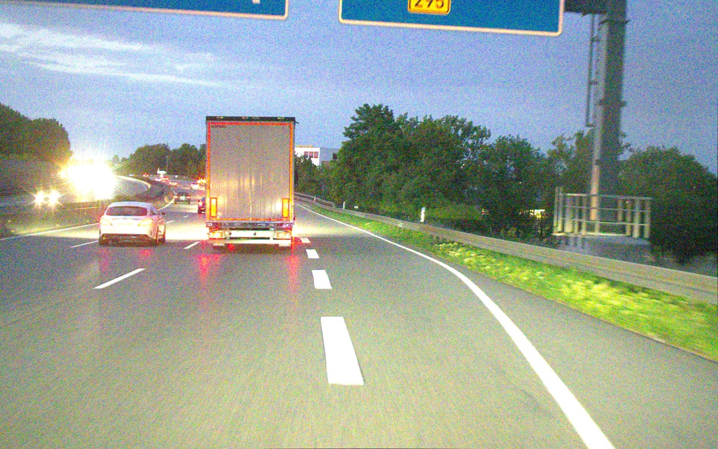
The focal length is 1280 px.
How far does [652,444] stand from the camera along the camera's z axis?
8.29 m

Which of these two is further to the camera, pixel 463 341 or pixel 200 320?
pixel 200 320

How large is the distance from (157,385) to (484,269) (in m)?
19.1

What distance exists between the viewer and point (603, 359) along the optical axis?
1276 cm

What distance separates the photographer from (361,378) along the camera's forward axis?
11067 millimetres

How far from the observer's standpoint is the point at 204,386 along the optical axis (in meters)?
10.5

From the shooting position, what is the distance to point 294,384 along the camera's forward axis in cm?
1067

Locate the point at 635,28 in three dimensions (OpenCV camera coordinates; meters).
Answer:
(6.98, -4.77, 32.12)

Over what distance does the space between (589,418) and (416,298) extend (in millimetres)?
11182

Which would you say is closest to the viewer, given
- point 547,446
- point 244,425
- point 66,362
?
point 547,446

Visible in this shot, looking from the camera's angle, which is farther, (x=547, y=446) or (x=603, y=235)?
(x=603, y=235)

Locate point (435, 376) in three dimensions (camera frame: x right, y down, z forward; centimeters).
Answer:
(69, 135, 1117)

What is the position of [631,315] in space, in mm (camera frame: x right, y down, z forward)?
(3545, 1224, 16497)

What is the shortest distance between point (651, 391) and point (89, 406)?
4534 millimetres

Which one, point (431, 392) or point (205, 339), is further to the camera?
point (205, 339)

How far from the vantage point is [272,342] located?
1378 cm

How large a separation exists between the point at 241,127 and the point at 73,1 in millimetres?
6238

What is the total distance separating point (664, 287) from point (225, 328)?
5.88 metres

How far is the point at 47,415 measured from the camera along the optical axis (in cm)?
904

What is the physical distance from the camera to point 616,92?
32181 mm

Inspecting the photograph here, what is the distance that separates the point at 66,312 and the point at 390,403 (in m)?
8.27

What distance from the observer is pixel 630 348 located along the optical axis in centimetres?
1365

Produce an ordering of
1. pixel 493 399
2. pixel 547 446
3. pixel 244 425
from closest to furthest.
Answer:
pixel 547 446, pixel 244 425, pixel 493 399
